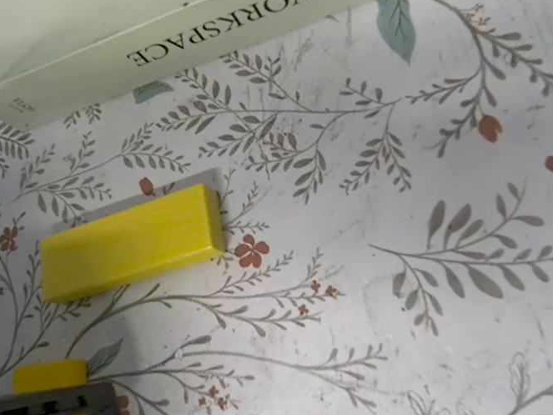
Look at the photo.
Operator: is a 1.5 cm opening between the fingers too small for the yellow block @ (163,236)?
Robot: Yes
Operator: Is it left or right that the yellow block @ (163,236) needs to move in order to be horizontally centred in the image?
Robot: Right
